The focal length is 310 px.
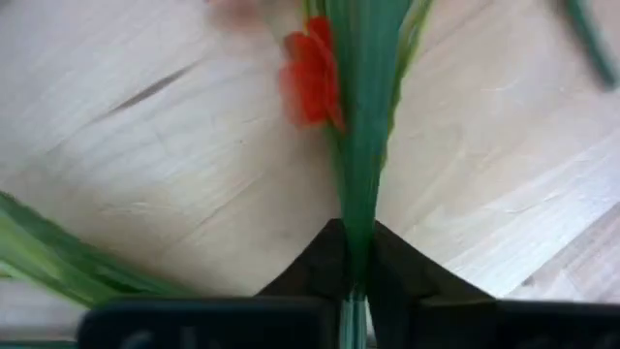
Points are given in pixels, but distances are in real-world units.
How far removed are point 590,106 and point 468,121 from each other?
54 mm

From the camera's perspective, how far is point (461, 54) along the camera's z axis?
0.114 meters

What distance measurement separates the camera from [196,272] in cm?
10.4

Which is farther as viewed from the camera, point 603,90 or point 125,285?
point 603,90

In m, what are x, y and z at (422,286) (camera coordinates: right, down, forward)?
(0.021, 0.021, 0.061)

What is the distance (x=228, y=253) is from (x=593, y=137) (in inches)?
5.90

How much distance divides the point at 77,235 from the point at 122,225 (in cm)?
1.4

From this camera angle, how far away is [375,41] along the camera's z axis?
4.05 inches

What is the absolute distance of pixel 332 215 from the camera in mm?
111

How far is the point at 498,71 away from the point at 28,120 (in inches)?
6.24

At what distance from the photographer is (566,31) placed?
12.0cm

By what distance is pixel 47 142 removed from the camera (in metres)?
0.094

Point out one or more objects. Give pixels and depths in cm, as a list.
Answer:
- green stem (360, 145): 10.6 cm

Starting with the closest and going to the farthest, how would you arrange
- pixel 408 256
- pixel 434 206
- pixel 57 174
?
pixel 408 256 < pixel 57 174 < pixel 434 206

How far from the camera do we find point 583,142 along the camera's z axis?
0.411 ft

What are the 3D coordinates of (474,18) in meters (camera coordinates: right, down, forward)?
(0.059, -0.058, 0.114)

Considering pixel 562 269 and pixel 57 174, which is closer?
pixel 57 174

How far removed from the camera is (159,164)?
0.100 m
